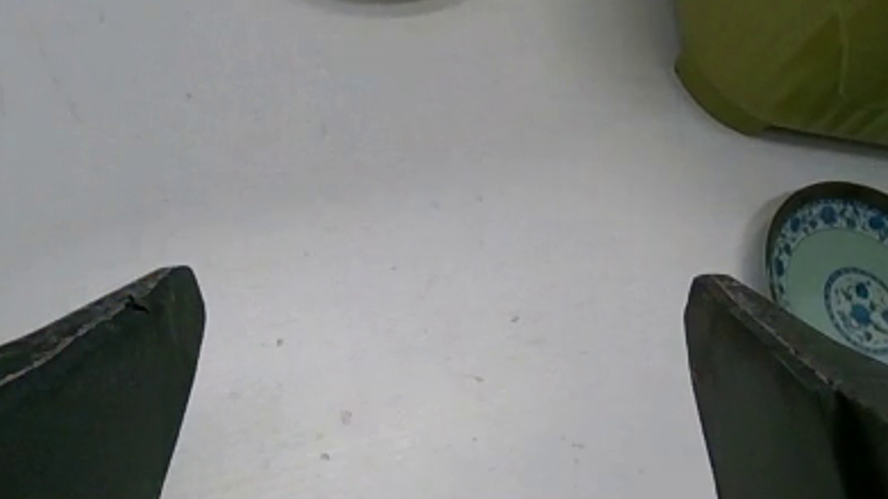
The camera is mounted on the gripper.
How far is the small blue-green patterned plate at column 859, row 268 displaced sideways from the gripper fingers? right 23 cm
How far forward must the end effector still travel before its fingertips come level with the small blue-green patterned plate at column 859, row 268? ~22 cm
